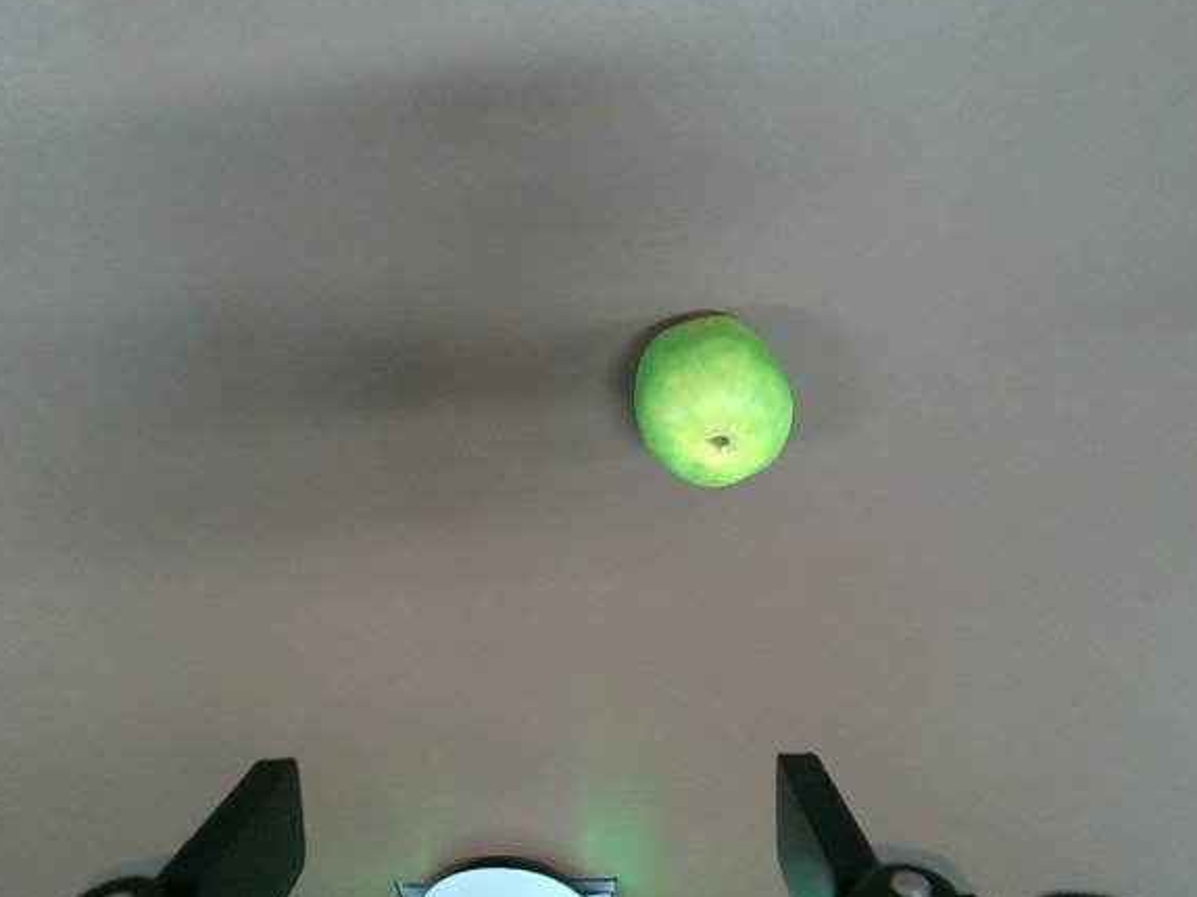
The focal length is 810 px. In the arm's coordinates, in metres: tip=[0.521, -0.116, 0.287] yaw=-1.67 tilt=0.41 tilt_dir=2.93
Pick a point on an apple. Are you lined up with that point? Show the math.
Apple: pixel (714, 399)
Where the gripper would land: (592, 309)
Offset right in the image ≈ 0.058 m
Offset up in the image ≈ -0.021 m
Image right, in the arm's axes = (cos(yaw), sin(yaw)) = (cos(-1.67), sin(-1.67)) = (-0.099, -0.995)
Image up, in the arm's axes = (-sin(yaw), cos(yaw)) = (0.995, -0.099)
Move = offset right · image right + offset up · image up = 0.058 · (-0.099, -0.995) + (-0.021) · (0.995, -0.099) = (-0.027, -0.056) m
Target = tip + move = (0.521, -0.116) + (-0.027, -0.056) = (0.494, -0.172) m
Distance to move = √((-0.027)² + (-0.056)²) = 0.062 m
Lined up (within 0.02 m)? 0.062 ≥ 0.02, so no
